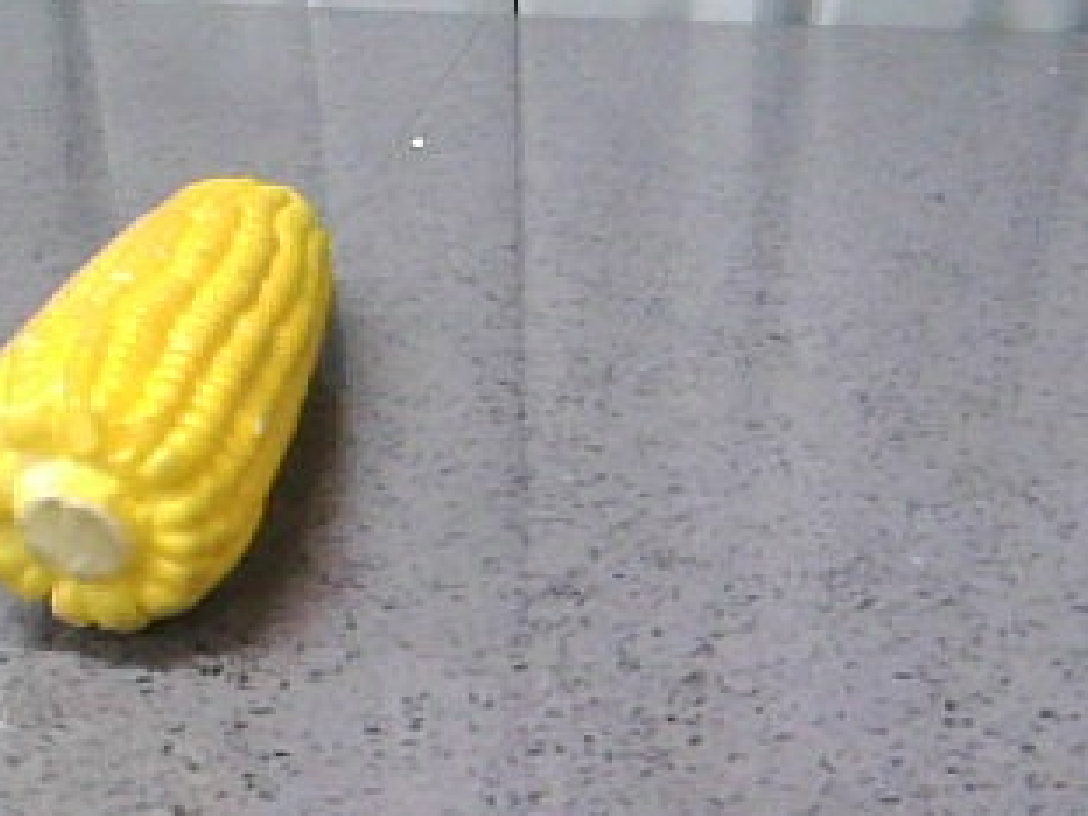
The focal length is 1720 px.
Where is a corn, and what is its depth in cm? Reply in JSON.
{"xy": [120, 436], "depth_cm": 27.0}
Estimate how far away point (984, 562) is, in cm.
32.0
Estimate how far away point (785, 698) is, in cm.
28.0
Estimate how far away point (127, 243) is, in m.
0.336
